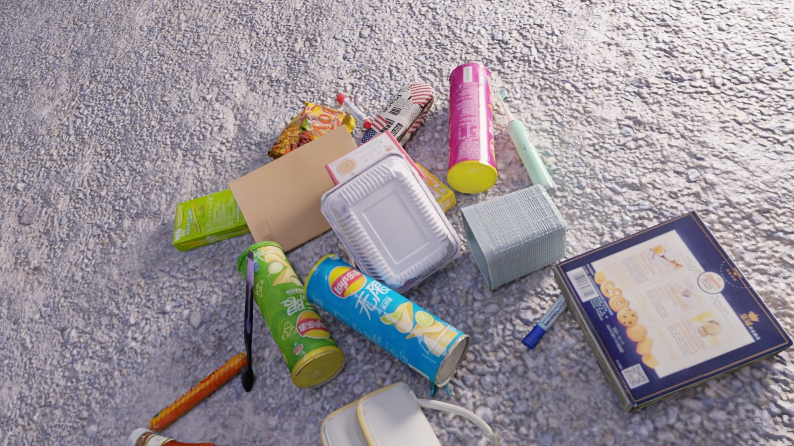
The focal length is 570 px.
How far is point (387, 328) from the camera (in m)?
0.67
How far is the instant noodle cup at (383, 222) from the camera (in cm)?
74.8
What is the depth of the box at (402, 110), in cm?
93.8
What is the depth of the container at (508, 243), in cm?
73.4
